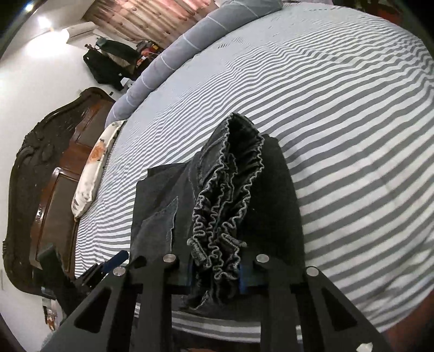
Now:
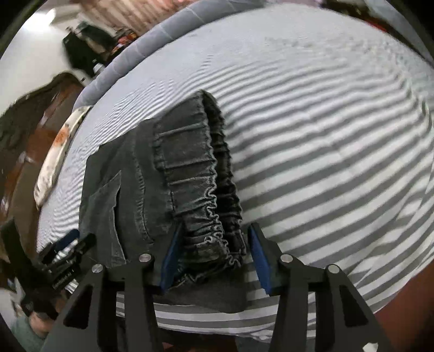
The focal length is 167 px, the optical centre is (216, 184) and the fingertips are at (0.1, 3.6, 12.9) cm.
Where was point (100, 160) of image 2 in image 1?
[153, 186]
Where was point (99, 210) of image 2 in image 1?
[153, 235]
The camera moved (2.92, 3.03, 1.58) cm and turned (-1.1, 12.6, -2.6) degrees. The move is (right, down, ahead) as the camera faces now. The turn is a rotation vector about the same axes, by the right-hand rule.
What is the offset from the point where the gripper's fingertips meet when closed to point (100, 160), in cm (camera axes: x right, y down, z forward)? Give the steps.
Same point in image 1: (153, 186)
Lens distortion: too large to triangulate
Estimated depth ≈ 21.9 cm
Right of the camera ≈ -18.6 cm
Down from the camera ≈ -3.8 cm
Offset = (right, down, depth) − fingertips = (-18.6, -3.8, 21.9) − (0.1, 3.6, 12.9) = (-18.7, -7.4, 9.0) cm
Would closing now pinch that exact spot? no
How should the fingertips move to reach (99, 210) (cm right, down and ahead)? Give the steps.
Same point in image 1: (153, 235)
Lens distortion: significant, but it mostly cancels in the depth
Corrected for the turn = (153, 235) rotated by (1.1, -12.6, 2.6) degrees = (104, 233)
Disparity in y = 233 − 210 = 23 px
Pixels from centre = 233 − 184 = 49 px
Depth = (focal length × move down − pixels from centre × move ahead) ÷ disparity = (167 × 3.03 − 49 × 1.58) ÷ 23 = (506.01 − 77.42) ÷ 23 = 428.59 ÷ 23 = 18.6 cm
Right of the camera ≈ -16.0 cm
Down from the camera ≈ 3.7 cm
Offset = (right, down, depth) − fingertips = (-16.0, 3.7, 18.6) − (0.1, 3.6, 12.9) = (-16.1, 0.1, 5.7) cm
Would closing now pinch that exact spot? no
